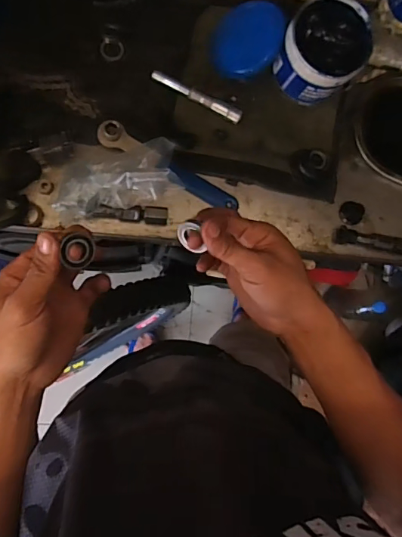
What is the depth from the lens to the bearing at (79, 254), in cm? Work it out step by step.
Opposite edges: (77, 232), (77, 271)
Real span parallel to the image plane: about 3.2 cm
Apparent span = 271 - 232 = 39 px
Focal length: about 440 px
Depth = focal length * real span / apparent span = 440 * 3.2 / 39 = 36.1 cm
